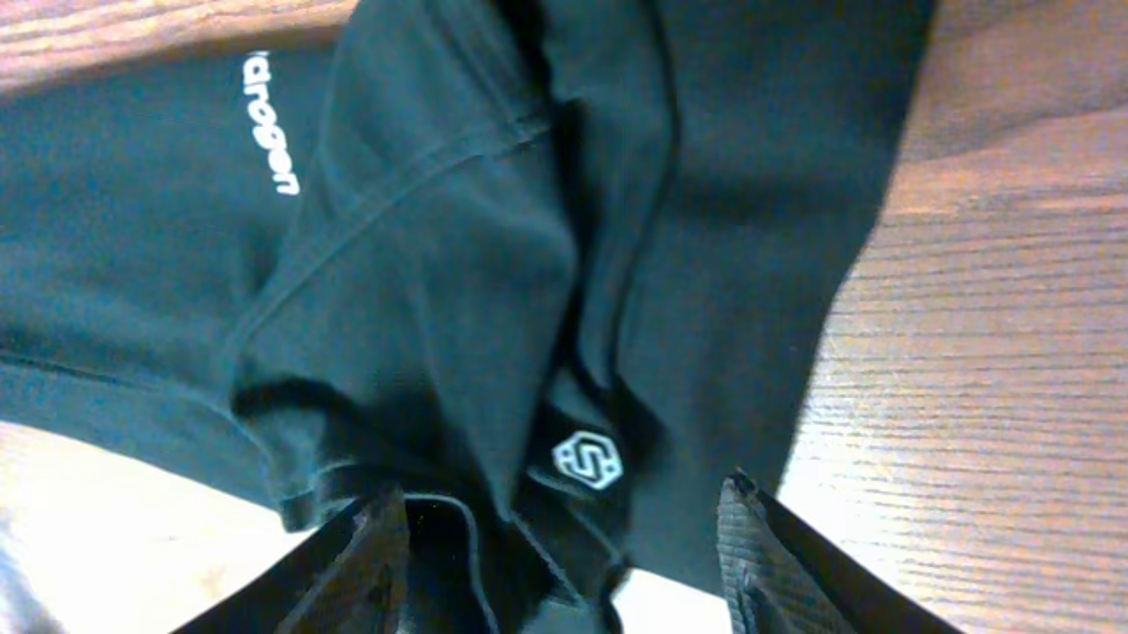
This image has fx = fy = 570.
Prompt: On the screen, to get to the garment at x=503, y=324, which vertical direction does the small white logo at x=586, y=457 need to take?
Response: up

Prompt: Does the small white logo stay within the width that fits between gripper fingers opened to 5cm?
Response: yes

